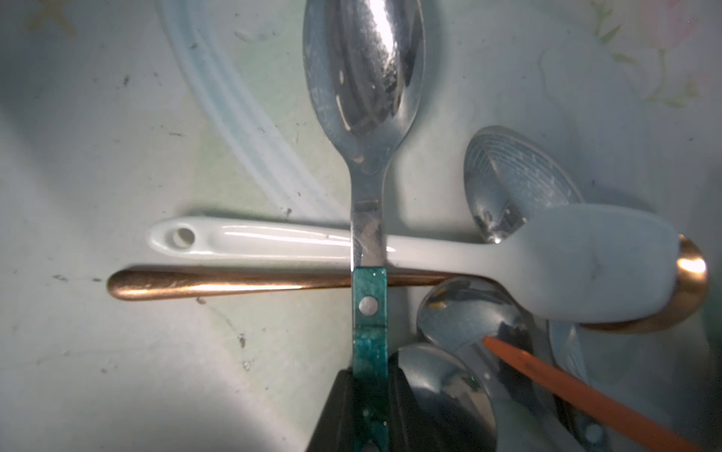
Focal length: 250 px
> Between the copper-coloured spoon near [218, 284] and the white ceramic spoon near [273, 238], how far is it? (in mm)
~26 millimeters.
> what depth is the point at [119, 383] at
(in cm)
~9.4 centimeters.
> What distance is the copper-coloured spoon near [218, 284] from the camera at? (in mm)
~95 millimeters.
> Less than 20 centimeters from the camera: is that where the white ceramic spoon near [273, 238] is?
Yes.
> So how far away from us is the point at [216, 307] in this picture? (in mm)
~97 millimeters.
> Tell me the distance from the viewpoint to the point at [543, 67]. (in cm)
~11.0 centimeters.
